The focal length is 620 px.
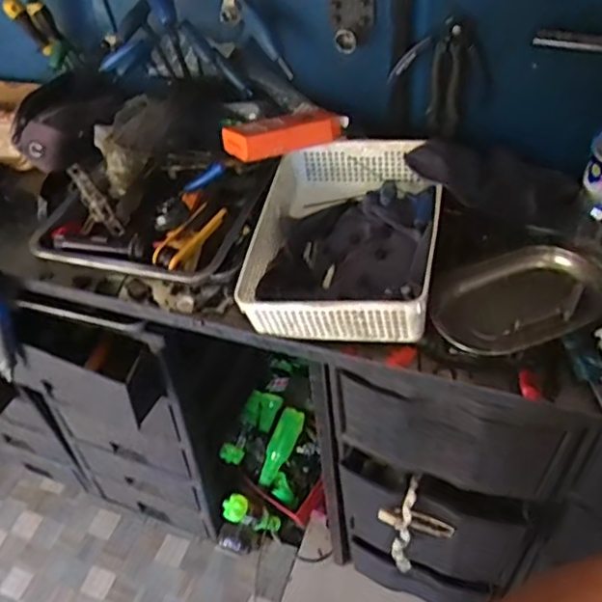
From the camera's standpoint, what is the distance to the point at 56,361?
1026mm

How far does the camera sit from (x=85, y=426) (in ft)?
4.370

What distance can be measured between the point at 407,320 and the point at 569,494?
1.296 ft

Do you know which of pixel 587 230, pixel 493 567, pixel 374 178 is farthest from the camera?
pixel 493 567

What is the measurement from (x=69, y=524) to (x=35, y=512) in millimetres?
107

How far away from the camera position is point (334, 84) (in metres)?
1.031

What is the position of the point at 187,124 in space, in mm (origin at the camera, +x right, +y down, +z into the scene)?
(-172, -267, 934)

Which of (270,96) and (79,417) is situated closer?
(270,96)

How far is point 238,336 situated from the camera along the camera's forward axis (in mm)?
845

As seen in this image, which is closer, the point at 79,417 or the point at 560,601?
the point at 560,601

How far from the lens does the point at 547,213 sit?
0.905 metres

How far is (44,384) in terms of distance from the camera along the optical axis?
3.550 feet

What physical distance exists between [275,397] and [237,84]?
78.7 cm

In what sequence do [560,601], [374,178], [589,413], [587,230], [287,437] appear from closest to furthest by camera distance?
1. [560,601]
2. [589,413]
3. [587,230]
4. [374,178]
5. [287,437]

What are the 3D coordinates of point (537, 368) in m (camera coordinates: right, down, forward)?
(0.289, 0.082, 0.751)

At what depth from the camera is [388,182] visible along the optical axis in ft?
3.228

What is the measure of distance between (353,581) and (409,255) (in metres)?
0.892

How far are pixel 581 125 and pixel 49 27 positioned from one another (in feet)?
2.906

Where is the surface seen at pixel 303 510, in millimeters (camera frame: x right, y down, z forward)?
(6, 501, 1472)

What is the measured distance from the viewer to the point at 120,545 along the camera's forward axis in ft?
5.119

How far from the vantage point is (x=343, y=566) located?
1.433 meters

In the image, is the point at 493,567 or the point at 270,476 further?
the point at 270,476

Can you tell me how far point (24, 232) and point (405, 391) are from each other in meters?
0.680
